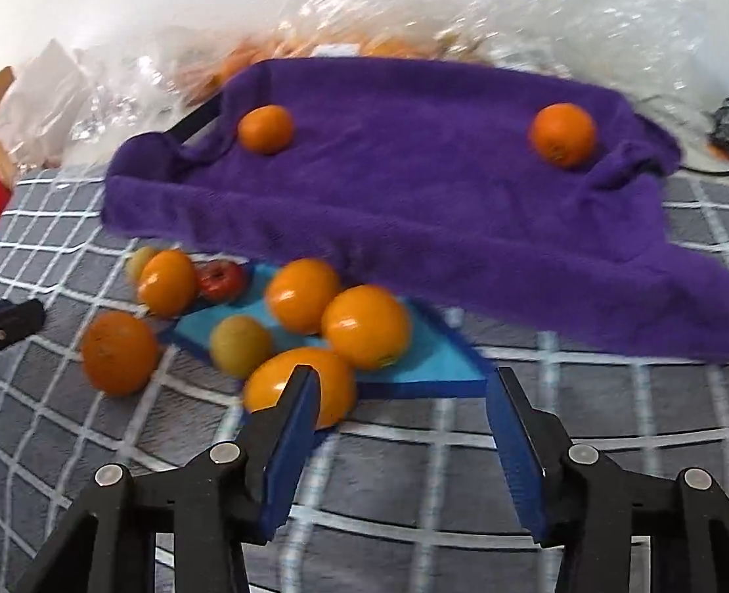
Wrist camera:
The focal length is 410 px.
[INFO] pixel x=430, y=173 depth: 0.236m
[INFO] camera proximity pixel x=494, y=502 vs pixel x=92, y=97: pixel x=494, y=502
[INFO] shallower of pixel x=471, y=471 and pixel x=534, y=586: pixel x=534, y=586
[INFO] camera-to-pixel x=708, y=240 distance: 0.177m
[INFO] pixel x=261, y=570 camera distance: 0.116m
[INFO] d(pixel x=534, y=586, pixel x=471, y=471): 0.050m
